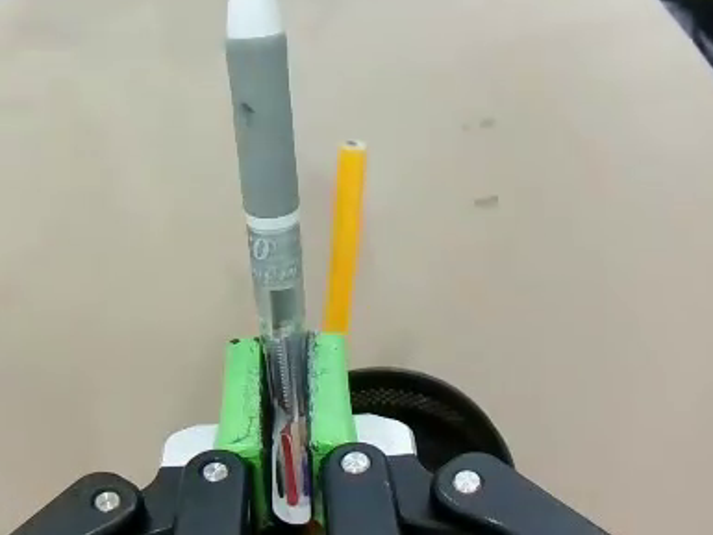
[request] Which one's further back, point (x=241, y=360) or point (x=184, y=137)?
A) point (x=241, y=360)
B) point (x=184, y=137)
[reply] B
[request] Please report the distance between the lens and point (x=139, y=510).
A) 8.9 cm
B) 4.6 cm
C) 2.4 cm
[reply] A
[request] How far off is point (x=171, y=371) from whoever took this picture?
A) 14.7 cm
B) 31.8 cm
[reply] B
